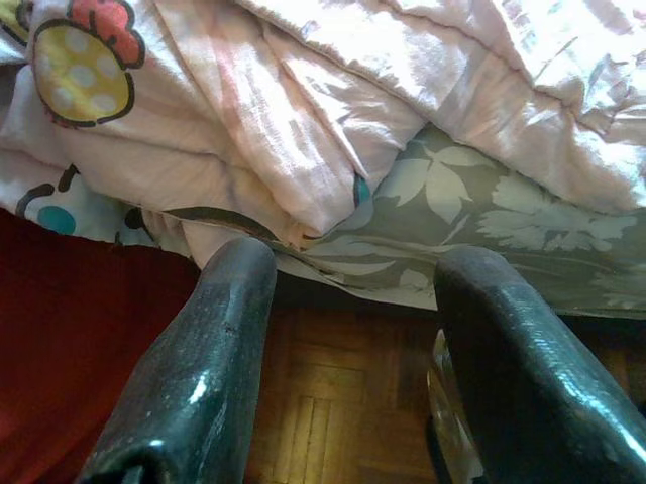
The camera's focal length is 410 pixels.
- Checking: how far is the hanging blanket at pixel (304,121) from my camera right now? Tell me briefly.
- The camera sees the hanging blanket at pixel (304,121) at a depth of 0.247 m.
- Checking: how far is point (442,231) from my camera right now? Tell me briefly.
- The camera sees point (442,231) at a depth of 0.328 m.
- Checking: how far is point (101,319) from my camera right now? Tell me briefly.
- The camera sees point (101,319) at a depth of 0.443 m.
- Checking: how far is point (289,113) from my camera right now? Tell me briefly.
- The camera sees point (289,113) at a depth of 0.246 m.
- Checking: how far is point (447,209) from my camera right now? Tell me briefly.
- The camera sees point (447,209) at a depth of 0.305 m.
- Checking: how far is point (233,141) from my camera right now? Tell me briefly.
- The camera sees point (233,141) at a depth of 0.260 m.
